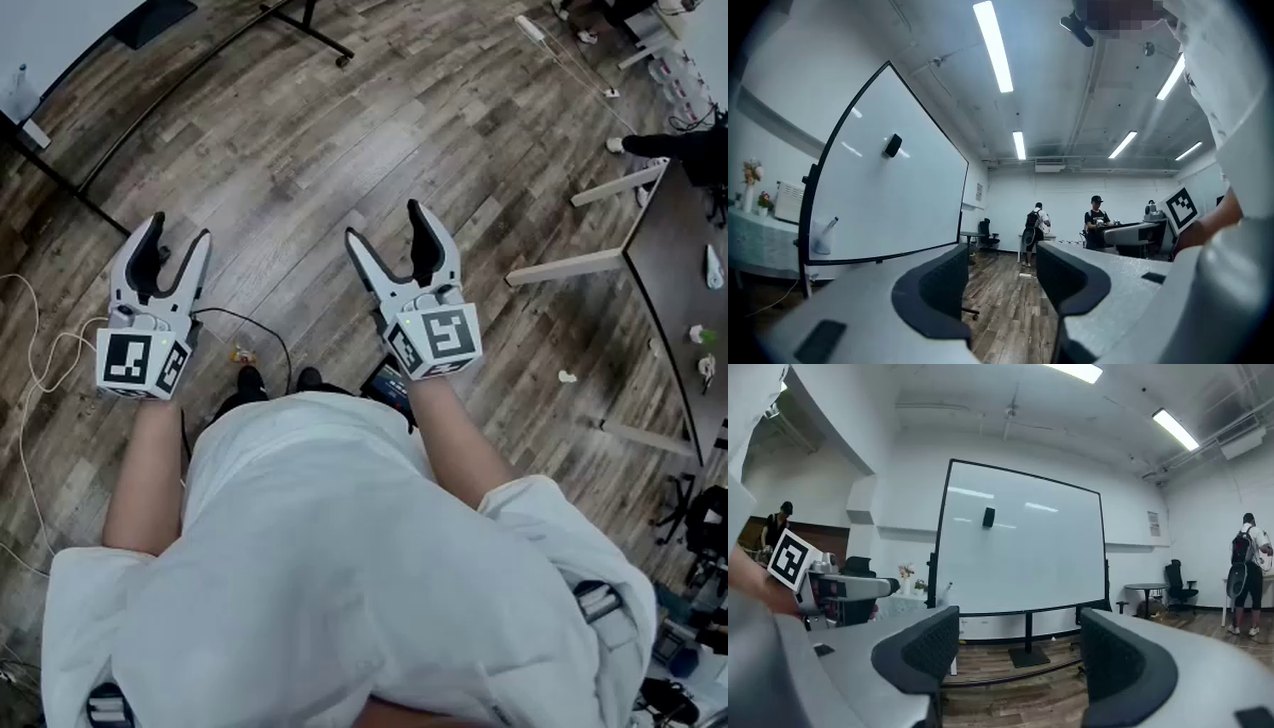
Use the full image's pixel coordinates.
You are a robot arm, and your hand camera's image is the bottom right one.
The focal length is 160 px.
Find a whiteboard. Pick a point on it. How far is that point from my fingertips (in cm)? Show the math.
Where the fingertips would meet: pixel (1007, 605), depth ≈ 10.7 cm
Whiteboard: pixel (1021, 547), depth ≈ 96.7 cm
Forward = object depth - fingertip depth = 96.7 - 10.7 = 86.0 cm
Right of the fingertips ≈ 3.0 cm
Down from the fingertips ≈ 5.1 cm
Total distance = sqrt(forward^2 + right^2 + down^2) = sqrt(86.0^2 + 3.0^2 + 5.1^2) = 86.2 cm
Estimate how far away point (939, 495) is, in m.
2.039
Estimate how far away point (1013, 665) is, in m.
1.464
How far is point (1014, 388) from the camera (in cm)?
178.1
